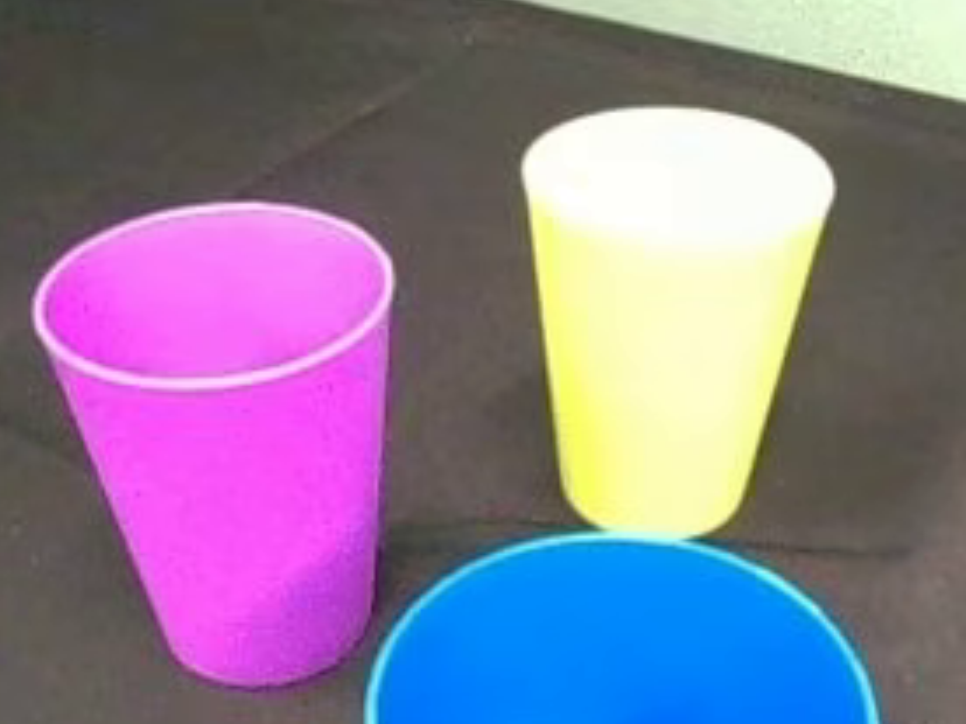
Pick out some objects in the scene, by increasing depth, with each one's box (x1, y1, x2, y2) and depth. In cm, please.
1. yellow plastic cup: [522, 108, 833, 539], 25.9 cm
2. purple plastic cup: [32, 203, 396, 686], 28.7 cm

